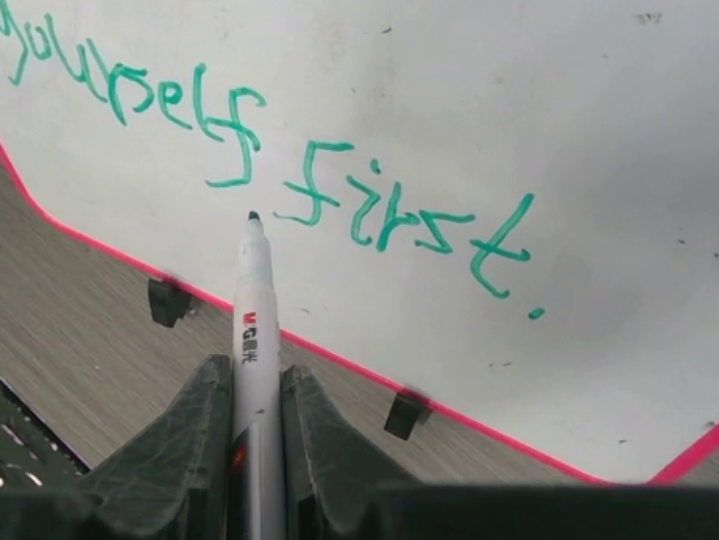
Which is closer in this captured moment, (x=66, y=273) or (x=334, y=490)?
(x=334, y=490)

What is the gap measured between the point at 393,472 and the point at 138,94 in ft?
0.66

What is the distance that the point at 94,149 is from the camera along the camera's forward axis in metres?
0.29

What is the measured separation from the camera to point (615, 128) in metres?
0.16

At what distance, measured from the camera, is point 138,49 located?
0.734 ft

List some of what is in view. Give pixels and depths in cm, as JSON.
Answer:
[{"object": "white marker", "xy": [251, 323], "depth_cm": 14.5}, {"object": "board", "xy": [648, 133], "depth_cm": 16.2}]

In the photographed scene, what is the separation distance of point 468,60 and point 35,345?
0.35 metres

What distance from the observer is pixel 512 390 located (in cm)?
27.5

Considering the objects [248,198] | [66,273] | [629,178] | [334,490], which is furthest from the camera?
[66,273]

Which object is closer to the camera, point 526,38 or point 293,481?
point 293,481

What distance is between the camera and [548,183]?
7.35 inches

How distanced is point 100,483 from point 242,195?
193mm

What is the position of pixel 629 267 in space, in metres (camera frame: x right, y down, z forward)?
(0.073, 0.000, 0.196)

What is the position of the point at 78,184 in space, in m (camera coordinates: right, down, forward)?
(-0.140, -0.042, 0.322)

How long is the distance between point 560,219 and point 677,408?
86 mm

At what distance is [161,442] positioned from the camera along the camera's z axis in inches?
3.66

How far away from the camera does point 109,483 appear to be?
0.253 feet

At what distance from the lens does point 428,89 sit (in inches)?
7.13
